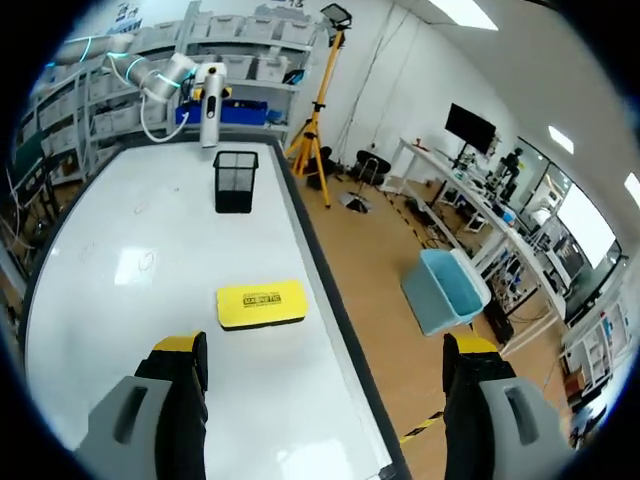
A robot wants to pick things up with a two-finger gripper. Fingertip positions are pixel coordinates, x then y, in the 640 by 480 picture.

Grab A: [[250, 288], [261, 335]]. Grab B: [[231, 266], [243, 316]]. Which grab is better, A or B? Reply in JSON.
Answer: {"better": "A", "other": "finger_hits_object"}

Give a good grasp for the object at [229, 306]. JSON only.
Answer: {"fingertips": [[256, 282], [277, 341]]}

